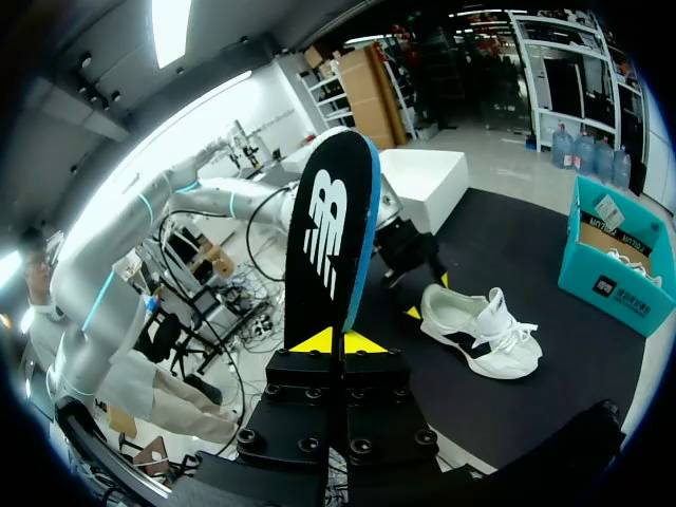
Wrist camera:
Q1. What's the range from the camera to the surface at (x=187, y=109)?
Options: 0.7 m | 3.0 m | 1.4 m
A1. 3.0 m

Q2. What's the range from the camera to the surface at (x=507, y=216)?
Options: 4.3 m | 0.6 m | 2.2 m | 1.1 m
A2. 0.6 m

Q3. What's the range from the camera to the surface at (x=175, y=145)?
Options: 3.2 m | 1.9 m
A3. 3.2 m

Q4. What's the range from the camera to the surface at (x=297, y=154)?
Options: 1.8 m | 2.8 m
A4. 1.8 m

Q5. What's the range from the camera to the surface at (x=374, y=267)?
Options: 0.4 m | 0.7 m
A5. 0.7 m

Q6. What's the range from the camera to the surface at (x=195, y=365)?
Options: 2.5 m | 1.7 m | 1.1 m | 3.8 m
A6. 1.7 m

